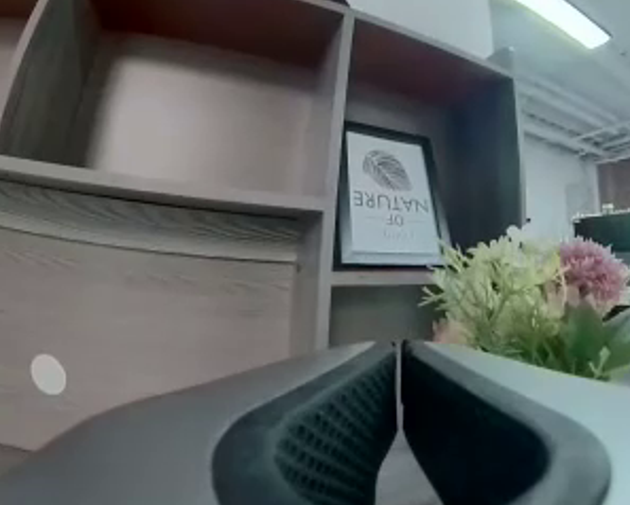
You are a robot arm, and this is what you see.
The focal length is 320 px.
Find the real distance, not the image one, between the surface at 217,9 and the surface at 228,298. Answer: Roughly 13.1 inches in a straight line.
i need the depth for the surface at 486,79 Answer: I'd say 14.3 inches.
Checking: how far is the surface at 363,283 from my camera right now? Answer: 12.1 inches.
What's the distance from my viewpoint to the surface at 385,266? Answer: It's 14.7 inches away.
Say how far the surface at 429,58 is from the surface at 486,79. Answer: That's roughly 3.9 inches.
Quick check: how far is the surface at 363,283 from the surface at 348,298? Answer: About 5.4 inches.
